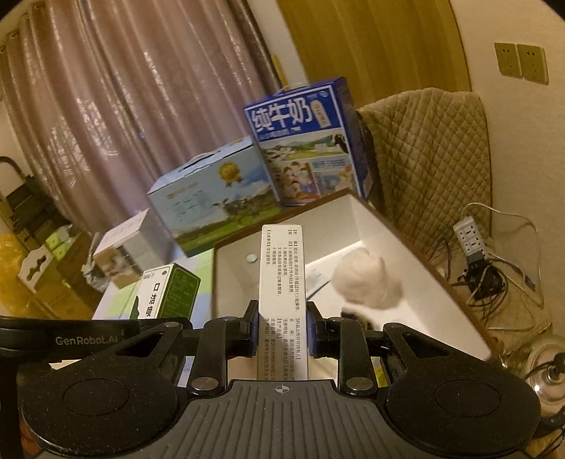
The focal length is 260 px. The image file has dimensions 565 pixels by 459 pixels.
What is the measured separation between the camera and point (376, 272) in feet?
1.042

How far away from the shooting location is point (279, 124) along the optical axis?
0.528 metres

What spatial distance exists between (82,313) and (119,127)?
107.1 cm

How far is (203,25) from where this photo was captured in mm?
986

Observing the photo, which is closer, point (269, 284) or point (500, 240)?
point (269, 284)

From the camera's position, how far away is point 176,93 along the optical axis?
1.201 meters

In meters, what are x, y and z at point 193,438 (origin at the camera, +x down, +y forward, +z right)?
(0.038, 0.039, -0.017)

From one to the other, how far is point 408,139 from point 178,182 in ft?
1.863

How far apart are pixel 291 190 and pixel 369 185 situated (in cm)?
18.8

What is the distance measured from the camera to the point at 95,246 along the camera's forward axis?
1.111 meters

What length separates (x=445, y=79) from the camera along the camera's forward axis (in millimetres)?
527

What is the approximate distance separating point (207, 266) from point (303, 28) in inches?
24.45

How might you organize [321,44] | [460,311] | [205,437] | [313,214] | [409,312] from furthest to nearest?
[321,44] > [313,214] > [409,312] > [460,311] > [205,437]

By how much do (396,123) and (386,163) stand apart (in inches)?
4.31

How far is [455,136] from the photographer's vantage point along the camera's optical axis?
0.570m

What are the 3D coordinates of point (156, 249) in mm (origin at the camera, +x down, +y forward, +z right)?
(11, 653, -332)

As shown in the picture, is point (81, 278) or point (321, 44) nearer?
point (321, 44)

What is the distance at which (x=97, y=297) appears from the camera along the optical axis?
114.4 centimetres

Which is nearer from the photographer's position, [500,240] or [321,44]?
[321,44]

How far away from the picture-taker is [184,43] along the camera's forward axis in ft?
3.413

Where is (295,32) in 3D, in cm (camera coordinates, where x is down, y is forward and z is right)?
(-50.0, 47.3, 3.3)

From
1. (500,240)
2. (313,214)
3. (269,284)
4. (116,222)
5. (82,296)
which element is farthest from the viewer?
(116,222)

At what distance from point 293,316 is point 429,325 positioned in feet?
0.822
